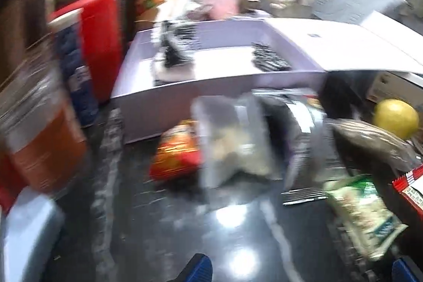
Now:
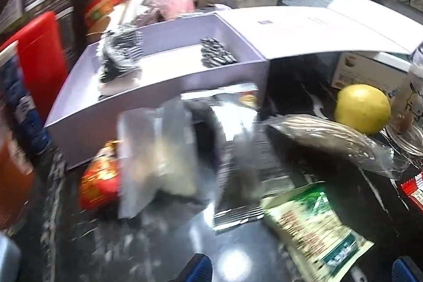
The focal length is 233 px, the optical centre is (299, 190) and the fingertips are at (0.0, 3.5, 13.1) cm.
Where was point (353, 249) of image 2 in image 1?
[392, 228]
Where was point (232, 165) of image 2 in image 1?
[308, 152]
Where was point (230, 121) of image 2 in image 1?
[303, 118]
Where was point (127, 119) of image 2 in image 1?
[205, 103]
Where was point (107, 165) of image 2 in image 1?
[187, 140]
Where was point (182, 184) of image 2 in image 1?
[259, 165]
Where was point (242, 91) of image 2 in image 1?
[305, 94]
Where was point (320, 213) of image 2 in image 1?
[368, 198]
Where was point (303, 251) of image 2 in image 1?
[358, 225]
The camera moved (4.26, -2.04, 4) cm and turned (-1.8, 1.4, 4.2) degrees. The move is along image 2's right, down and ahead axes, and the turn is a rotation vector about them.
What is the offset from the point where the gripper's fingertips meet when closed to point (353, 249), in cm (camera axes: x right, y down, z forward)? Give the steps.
Match in image 1: (392, 228)
Lens distortion: small
Without the rotation = (392, 228) rotated by (1.8, -1.4, -4.2) degrees = (387, 214)
Parallax in y = 214 - 249 = -35 px
Pixels from centre = 214 - 190 = 24 px
Depth = (focal length × move down - pixels from centre × move ahead) / parallax = (233 × (-2.04) - 24 × 4) / (-35) = (-475.32 - 96) / (-35) = -571.32 / (-35) = 16.3 cm
Right of the camera ≈ 3.9 cm
Down from the camera ≈ 4.3 cm
From the fingertips = (right, down, depth) - fingertips = (3.9, 4.3, 16.3) - (0.0, 3.5, 13.1) = (3.9, 0.8, 3.2) cm
Between the fingers? no
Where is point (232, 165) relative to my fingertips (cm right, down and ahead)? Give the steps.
Match in image 1: (308, 152)
Lens distortion: small
Without the rotation = (308, 152) rotated by (1.8, -1.4, -4.2) degrees = (299, 144)
Parallax in x = 299 - 232 = 67 px
Pixels from centre = 299 - 299 = 0 px
Depth = (focal length × move right - pixels from centre × move ahead) / parallax = (233 × 4.26 - 0 × 4) / 67 = (992.58 - 0) / 67 = 992.58 / 67 = 14.8 cm
Right of the camera ≈ -4.4 cm
Down from the camera ≈ -1.7 cm
From the fingertips = (right, down, depth) - fingertips = (-4.4, -1.7, 14.8) - (0.0, 3.5, 13.1) = (-4.4, -5.2, 1.7) cm
Between the fingers? no
